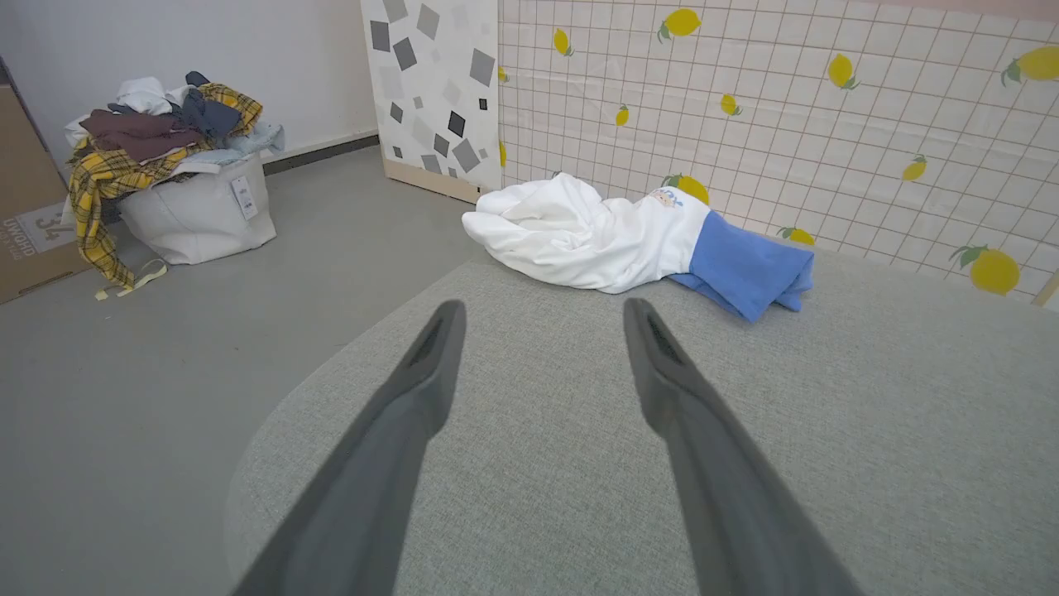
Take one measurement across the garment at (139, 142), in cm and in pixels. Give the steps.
True size ≈ 10.3 cm
Endpoints: (138, 161), (142, 114)
Size in the image = sqrt((142 - 138)^2 + (161 - 114)^2) = 47 px
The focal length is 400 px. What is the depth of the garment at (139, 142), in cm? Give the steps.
Distance from the camera = focal length * true size / size in the image = 400 * 10.3 / 47 = 87.7 cm
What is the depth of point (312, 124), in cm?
168.6
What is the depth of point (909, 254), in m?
0.80
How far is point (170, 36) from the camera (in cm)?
120.9
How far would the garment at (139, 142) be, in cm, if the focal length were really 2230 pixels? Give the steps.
Distance from the camera = focal length * true size / size in the image = 2230 * 10.3 / 47 = 488.7 cm
